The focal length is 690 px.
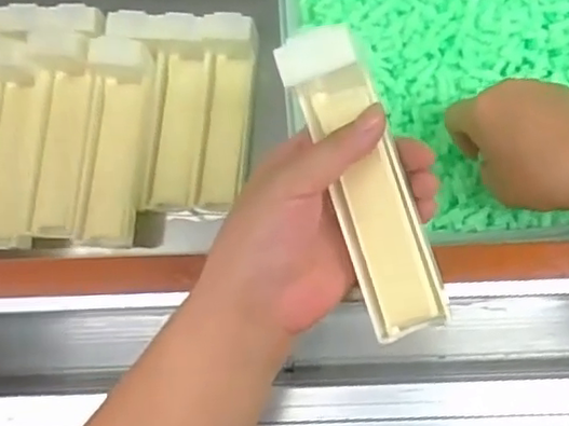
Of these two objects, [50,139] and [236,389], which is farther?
[50,139]

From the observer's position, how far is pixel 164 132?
1.692ft

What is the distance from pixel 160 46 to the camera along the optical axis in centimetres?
52.8

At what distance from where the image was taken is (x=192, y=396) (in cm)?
30.3

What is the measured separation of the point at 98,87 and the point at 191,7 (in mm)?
1904

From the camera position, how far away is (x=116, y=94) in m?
0.504

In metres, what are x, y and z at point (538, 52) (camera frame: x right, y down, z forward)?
(0.174, -0.110, 0.450)

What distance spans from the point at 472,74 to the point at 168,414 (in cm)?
29.7

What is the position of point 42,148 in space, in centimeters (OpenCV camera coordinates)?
(-17.0, -4.7, 50.7)

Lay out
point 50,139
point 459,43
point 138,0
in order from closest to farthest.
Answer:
point 459,43, point 50,139, point 138,0

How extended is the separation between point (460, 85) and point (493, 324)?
0.172m

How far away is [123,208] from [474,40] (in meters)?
0.272

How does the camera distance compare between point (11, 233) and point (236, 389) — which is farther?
point (11, 233)

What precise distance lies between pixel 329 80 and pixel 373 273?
0.094m

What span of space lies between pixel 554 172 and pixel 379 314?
0.115 meters

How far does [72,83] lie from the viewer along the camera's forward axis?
0.512 meters

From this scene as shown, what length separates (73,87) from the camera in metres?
0.509

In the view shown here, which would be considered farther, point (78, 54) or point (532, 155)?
point (78, 54)

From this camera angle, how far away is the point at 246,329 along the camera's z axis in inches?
12.03

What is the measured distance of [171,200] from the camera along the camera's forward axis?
517mm

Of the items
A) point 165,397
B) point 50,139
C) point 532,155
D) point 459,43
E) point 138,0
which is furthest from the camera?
point 138,0

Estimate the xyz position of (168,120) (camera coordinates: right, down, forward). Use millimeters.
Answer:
(-84, -69, 517)

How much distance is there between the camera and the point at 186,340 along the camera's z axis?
306 millimetres
